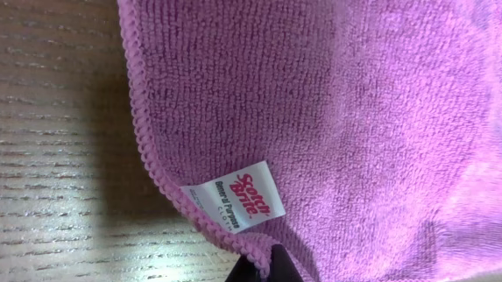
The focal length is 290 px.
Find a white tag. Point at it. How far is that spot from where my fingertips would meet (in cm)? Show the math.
Where the fingertips would meet: pixel (260, 258), depth ≈ 9.5 cm
White tag: pixel (238, 200), depth ≈ 10.5 cm
Ahead = object depth - fingertip depth = 10.5 - 9.5 = 1.0 cm
Right of the fingertips ≈ -0.8 cm
Down from the fingertips ≈ -1.8 cm
Distance = √(ahead² + right² + down²) = √(1.0² + (-0.8)² + (-1.8)²) = 2.2 cm
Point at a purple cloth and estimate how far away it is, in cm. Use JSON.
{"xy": [375, 93], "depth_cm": 11.7}
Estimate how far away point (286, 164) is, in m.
0.111
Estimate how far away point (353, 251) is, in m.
0.130
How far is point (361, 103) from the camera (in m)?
0.116
